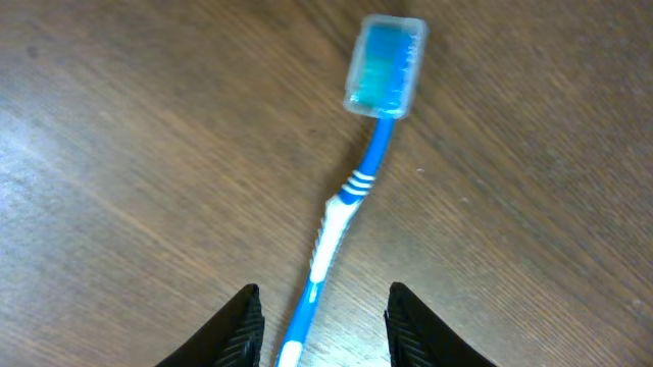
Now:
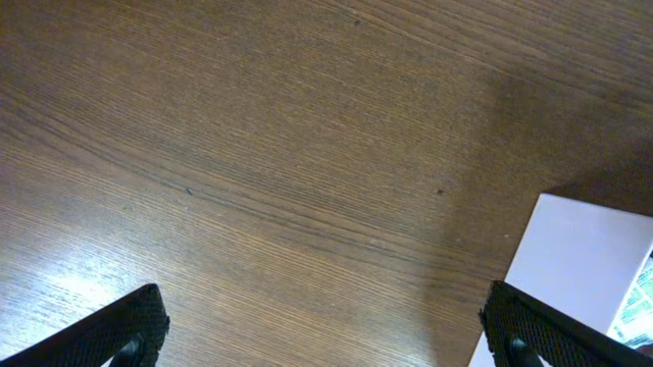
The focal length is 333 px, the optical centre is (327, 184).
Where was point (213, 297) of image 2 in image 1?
hidden
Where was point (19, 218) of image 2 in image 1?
[81, 70]
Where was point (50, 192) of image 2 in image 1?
[171, 42]
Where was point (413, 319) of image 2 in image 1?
out of view
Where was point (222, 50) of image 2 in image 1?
out of view
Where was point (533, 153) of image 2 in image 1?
out of view
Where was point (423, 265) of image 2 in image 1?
out of view
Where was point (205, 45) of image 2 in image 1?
out of view
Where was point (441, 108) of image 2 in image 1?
out of view
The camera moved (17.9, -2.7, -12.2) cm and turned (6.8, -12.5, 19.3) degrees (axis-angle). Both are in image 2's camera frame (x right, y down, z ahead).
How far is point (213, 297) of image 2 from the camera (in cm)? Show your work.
In image 1: hidden, so can't triangulate
Estimated depth ≈ 26.3 cm
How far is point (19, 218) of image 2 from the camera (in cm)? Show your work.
In image 1: (81, 70)
Lens distortion: small
Without the rotation = (81, 70) rotated by (-6.8, 12.5, -19.3) degrees = (168, 187)
Parallax in x = 168 - 19 = 149 px
Pixels from centre = 168 - 327 = -159 px
Depth = (focal length * move right - pixels from centre * move ahead) / parallax = (333 * 17.9 - (-159) * (-12.2)) / 149 = (5960.7 - 1939.8) / 149 = 4020.9 / 149 = 27.0 cm
